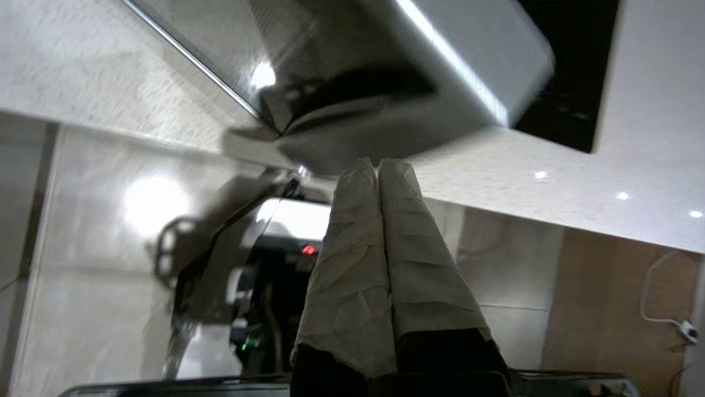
(1) Need the closer of the point at (358, 188) and the point at (571, 139) to the camera. Tell me briefly.
Solution: Pretty sure it's the point at (358, 188).
(2) How far from the camera would you say the point at (134, 119) is? Report lengths in millimetres. Tell me briefly.
Solution: Its depth is about 335 millimetres.
(3) What is the distance between the camera and the point at (571, 264)? Report lengths in millimetres. Tell me briefly.
Solution: It's roughly 1567 millimetres from the lens.
